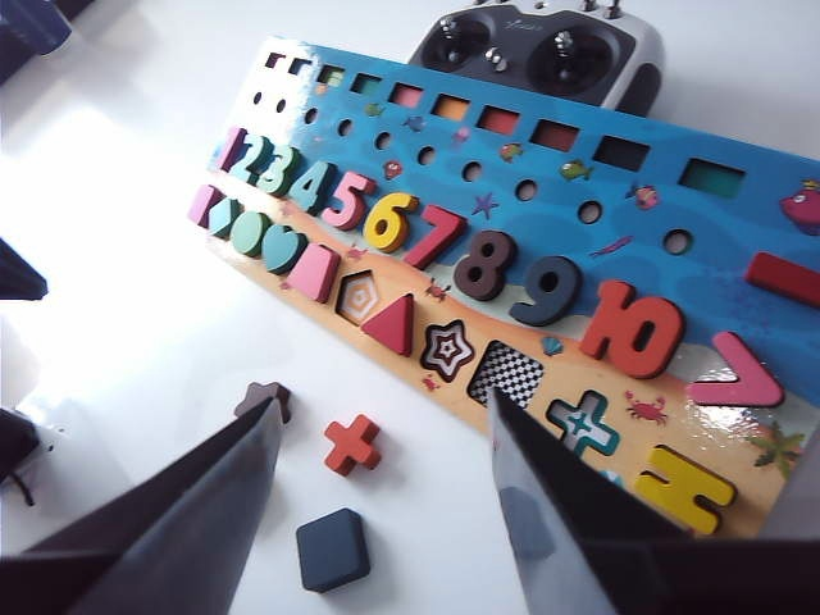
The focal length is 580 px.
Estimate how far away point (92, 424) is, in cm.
40.7
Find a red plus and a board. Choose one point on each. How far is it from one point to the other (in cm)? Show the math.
Red plus: pixel (354, 438), depth ≈ 32.3 cm
Board: pixel (605, 265), depth ≈ 28.9 cm
Gap in the image plane ≈ 15.9 cm
Depth gap = 32.3 - 28.9 = 3.4 cm
Distance = sqrt(gap in the image plane^2 + depth gap^2) = sqrt(15.9^2 + 3.4^2) = 16.3 cm
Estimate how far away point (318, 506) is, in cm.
32.7
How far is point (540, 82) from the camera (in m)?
0.347
